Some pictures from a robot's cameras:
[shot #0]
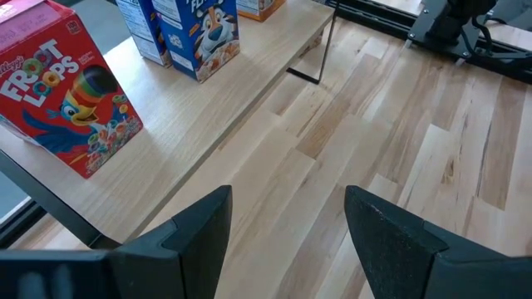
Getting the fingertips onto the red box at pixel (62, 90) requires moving 15.4 cm left, 3.2 cm up and 9.2 cm forward.
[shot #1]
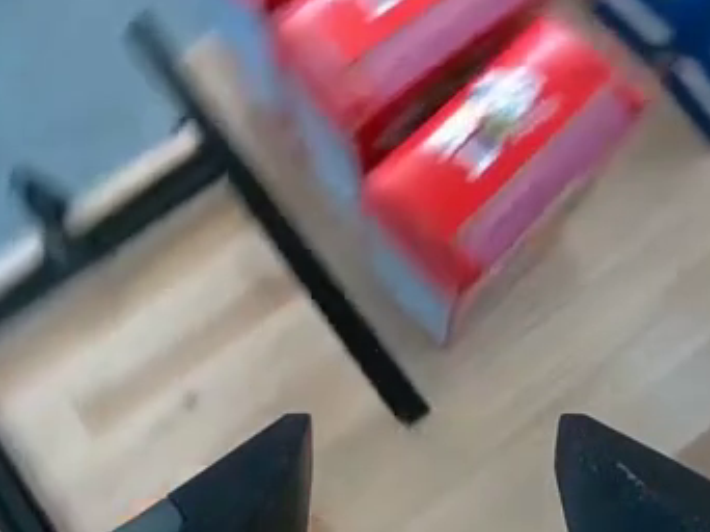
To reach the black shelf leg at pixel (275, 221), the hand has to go left.
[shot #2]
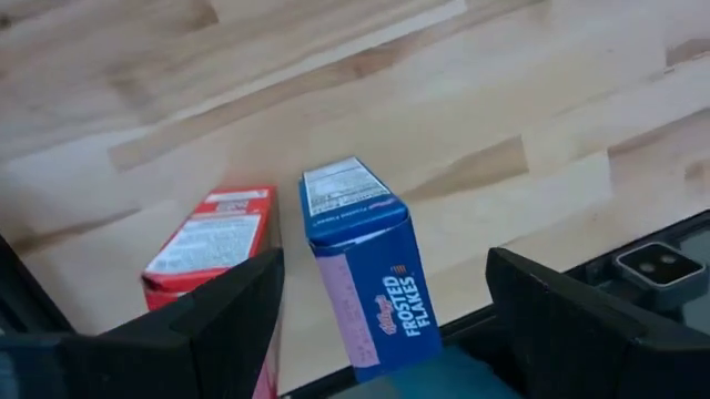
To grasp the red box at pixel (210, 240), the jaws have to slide left.
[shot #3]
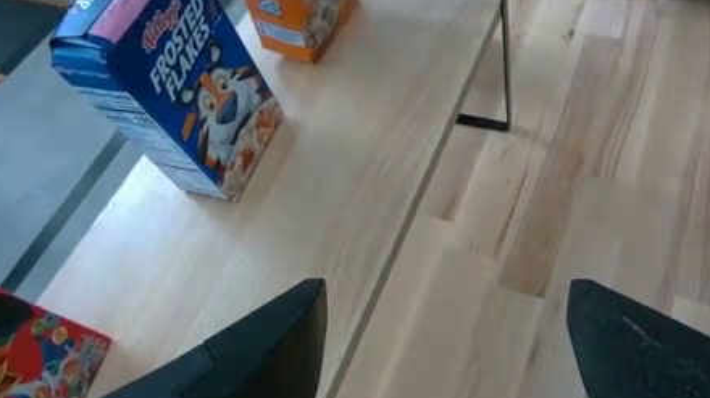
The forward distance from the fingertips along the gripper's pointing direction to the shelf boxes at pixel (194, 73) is 17.5 cm.
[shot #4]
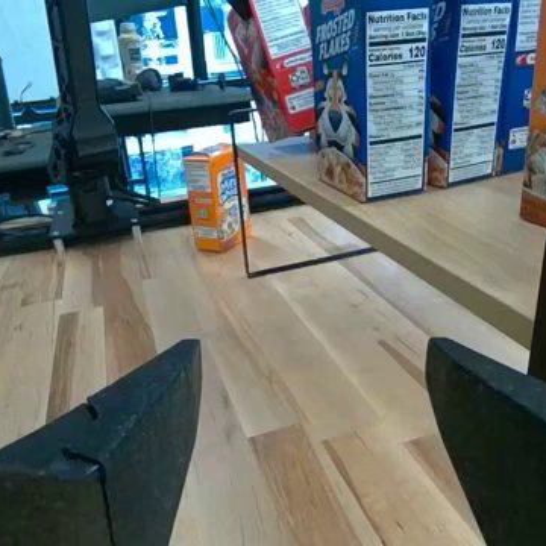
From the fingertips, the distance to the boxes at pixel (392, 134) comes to 20.1 cm.
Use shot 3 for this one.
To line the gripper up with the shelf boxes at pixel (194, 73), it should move 11.8 cm left and 3.2 cm up.
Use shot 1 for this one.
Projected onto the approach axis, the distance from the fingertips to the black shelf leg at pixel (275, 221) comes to 35.3 cm.
